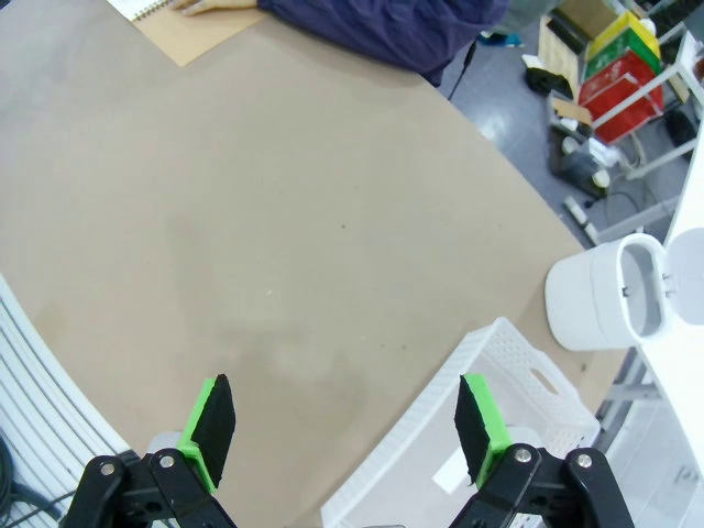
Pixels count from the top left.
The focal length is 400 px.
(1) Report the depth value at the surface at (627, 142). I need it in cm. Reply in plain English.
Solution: Approximately 185.6 cm.
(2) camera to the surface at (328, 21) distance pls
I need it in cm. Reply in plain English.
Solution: I'd estimate 46.0 cm.
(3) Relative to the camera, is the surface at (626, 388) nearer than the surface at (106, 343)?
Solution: No.
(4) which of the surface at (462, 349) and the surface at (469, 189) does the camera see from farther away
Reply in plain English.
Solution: The surface at (469, 189), I'd say.
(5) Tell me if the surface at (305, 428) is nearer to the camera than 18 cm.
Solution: No.
